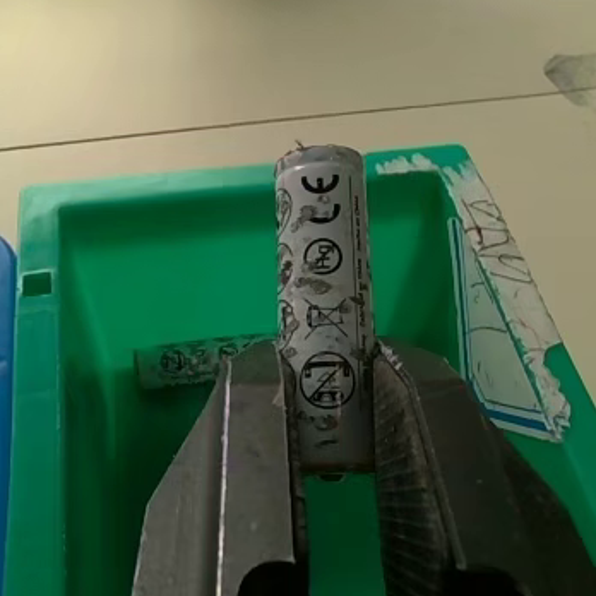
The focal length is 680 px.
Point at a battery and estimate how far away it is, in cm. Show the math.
Pixel: (317, 295)
Endpoints: (326, 146), (326, 473)
Size in pixels = 473 - 146 = 327 px
Real size: about 4.7 cm
Distance = focal length * real size / size in pixels = 680 * 4.7 / 327 = 9.8 cm
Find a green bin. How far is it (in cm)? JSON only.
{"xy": [74, 476], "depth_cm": 13.9}
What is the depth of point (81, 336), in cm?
17.1
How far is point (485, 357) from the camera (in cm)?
15.4
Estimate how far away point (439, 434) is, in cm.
6.8
